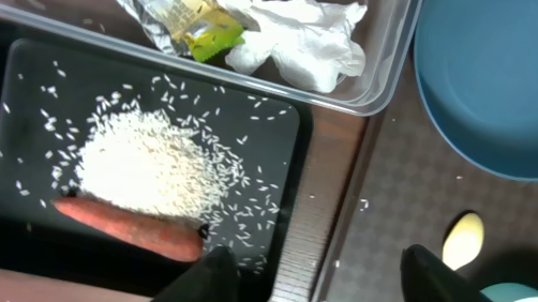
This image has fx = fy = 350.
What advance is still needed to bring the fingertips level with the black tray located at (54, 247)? 16.1 centimetres in the pointing direction.
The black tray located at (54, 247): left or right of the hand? Pretty sure it's left.
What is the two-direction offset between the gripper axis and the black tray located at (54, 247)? Go 23.2 centimetres to the left and 14.8 centimetres down.
